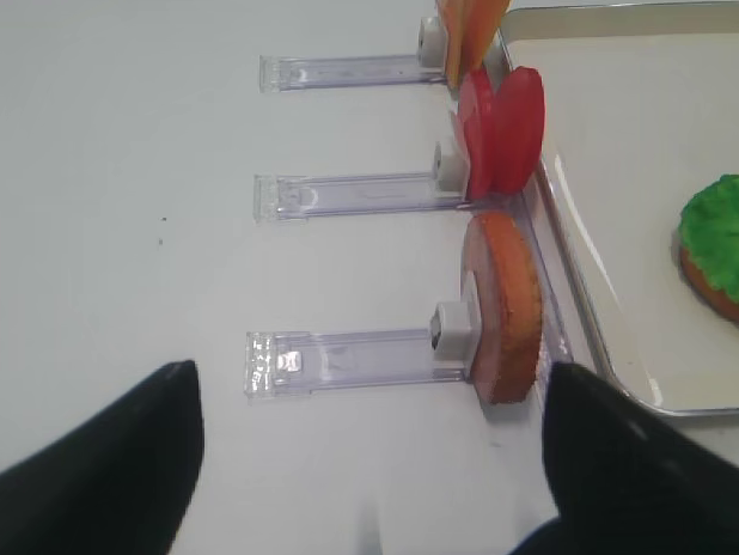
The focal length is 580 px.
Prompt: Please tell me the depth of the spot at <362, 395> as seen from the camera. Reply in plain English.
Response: It's about 33.3 cm away.

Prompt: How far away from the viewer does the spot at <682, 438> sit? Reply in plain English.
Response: 8.9 cm or so.

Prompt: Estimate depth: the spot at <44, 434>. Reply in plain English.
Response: 32.1 cm from the camera.

